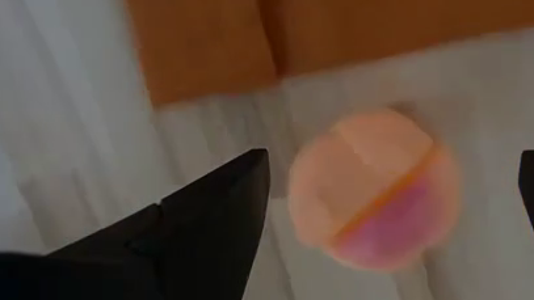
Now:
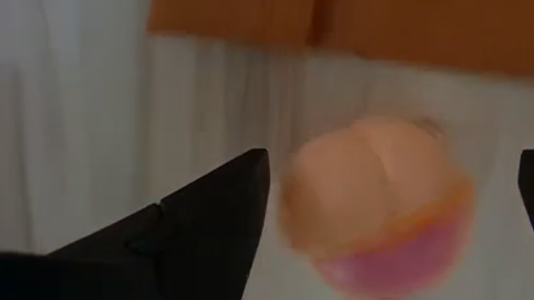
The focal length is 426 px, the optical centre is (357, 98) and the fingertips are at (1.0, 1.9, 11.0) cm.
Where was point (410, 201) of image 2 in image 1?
[389, 175]
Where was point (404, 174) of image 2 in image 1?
[377, 156]
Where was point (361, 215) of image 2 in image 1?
[354, 195]
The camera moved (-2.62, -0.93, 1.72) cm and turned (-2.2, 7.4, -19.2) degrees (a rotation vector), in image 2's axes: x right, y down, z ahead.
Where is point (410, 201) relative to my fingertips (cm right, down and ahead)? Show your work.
In image 1: (389, 175)
Lens distortion: small
Corrected for the turn = (389, 175) rotated by (2.2, -7.4, 19.2) degrees = (311, 156)
Disparity in x = 311 - 410 = -99 px
Pixels from centre = 311 - 357 = -46 px
Depth = (focal length × move right - pixels from centre × move ahead) / disparity = (426 × (-2.62) - (-46) × 1.72) / (-99) = (-1116.12 - (-79.12)) / (-99) = -1037 / (-99) = 10.5 cm
Right of the camera = (x - centre x) × depth / focal length = (410 - 357) × 10.5 / 426 = 1.3 cm
Down from the camera = (y - centre y) × depth / focal length = (201 - 98) × 10.5 / 426 = 2.5 cm
Offset = (right, down, depth) - fingertips = (1.3, 2.5, 10.5) - (1.0, 1.9, 11.0) = (0.3, 0.6, -0.5) cm
Between the fingers? yes
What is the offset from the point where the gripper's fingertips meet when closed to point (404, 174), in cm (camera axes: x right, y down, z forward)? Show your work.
In image 1: (377, 156)
Lens distortion: small
Corrected for the turn = (377, 156) rotated by (2.2, -7.4, 19.2) degrees = (305, 134)
Disparity in x = 305 - 404 = -99 px
Pixels from centre = 305 - 357 = -52 px
Depth = (focal length × move right - pixels from centre × move ahead) / disparity = (426 × (-2.62) - (-52) × 1.72) / (-99) = (-1116.12 - (-89.44)) / (-99) = -1026.68 / (-99) = 10.4 cm
Right of the camera = (x - centre x) × depth / focal length = (404 - 357) × 10.4 / 426 = 1.1 cm
Down from the camera = (y - centre y) × depth / focal length = (174 - 98) × 10.4 / 426 = 1.9 cm
Offset = (right, down, depth) - fingertips = (1.1, 1.9, 10.4) - (1.0, 1.9, 11.0) = (0.1, 0.0, -0.6) cm
Between the fingers? yes
